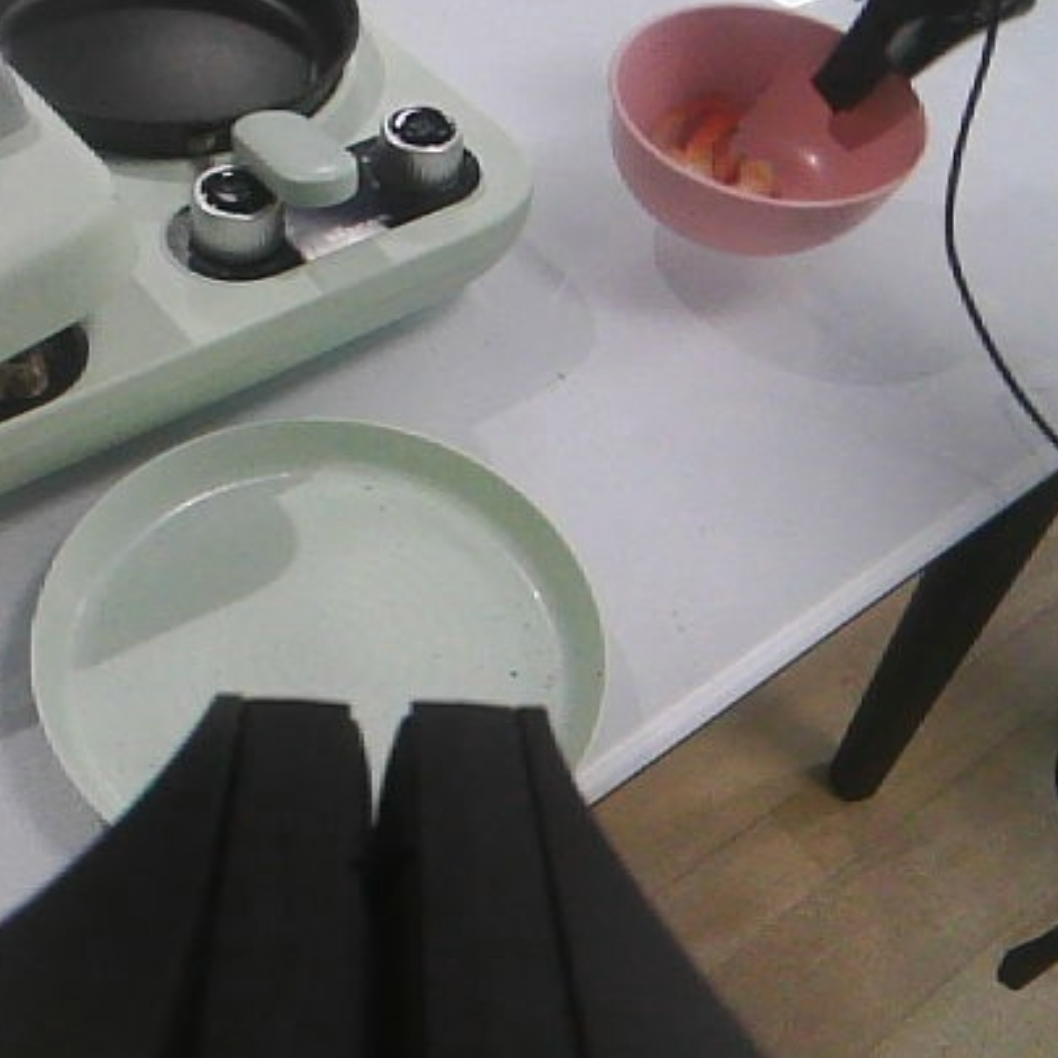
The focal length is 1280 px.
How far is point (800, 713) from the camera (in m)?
1.35
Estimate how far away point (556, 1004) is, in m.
0.07
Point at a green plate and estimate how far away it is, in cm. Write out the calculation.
Position in the image: (346, 561)
Opposite edges: (33, 640), (581, 572)
Span in the image = sqrt((581 - 33)^2 + (640 - 572)^2) = 552 px
Physical span: about 18.4 cm
Distance = focal length * physical span / span in the image = 1280 * 18.4 / 552 = 42.7 cm
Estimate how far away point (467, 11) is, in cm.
70.8
